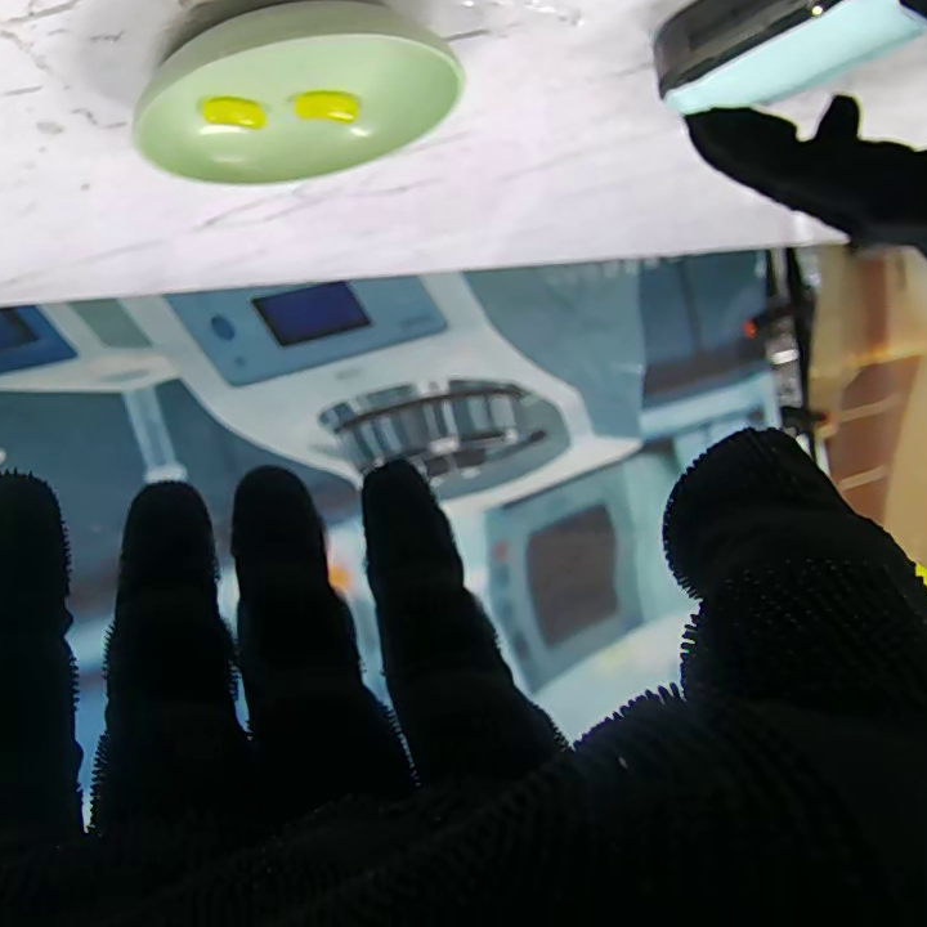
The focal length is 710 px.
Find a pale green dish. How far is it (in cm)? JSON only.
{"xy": [317, 81], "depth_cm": 22.2}
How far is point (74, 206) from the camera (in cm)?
29.7
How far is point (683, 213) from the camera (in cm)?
49.8
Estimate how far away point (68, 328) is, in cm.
65.1
